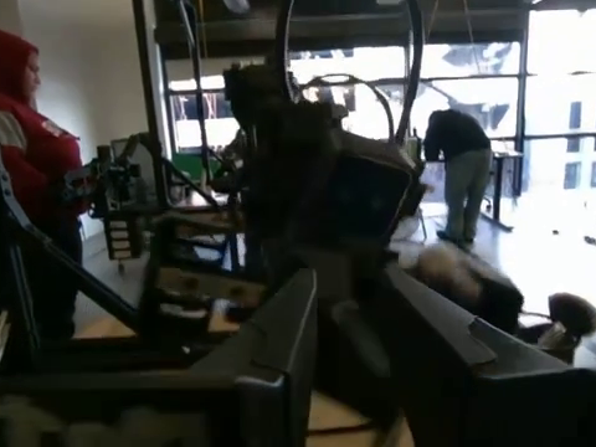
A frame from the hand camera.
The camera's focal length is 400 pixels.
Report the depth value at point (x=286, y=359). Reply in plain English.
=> 6.2 cm from the camera.
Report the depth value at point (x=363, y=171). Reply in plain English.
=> 19.1 cm from the camera.
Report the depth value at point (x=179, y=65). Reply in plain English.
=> 369.1 cm from the camera.
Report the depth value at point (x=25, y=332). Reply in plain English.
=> 58.8 cm from the camera.
